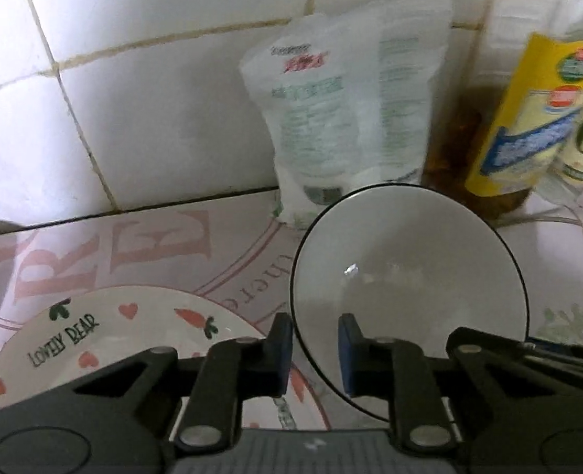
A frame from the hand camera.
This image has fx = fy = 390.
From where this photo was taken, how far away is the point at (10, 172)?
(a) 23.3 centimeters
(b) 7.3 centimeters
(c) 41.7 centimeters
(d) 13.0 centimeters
a
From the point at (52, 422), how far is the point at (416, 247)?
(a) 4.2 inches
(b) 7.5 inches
b
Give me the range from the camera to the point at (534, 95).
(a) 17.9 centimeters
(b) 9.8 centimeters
a
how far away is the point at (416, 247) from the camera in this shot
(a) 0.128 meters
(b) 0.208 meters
b
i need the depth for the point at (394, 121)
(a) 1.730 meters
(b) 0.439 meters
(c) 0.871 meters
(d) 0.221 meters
d
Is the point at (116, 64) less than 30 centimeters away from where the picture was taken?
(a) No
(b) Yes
b
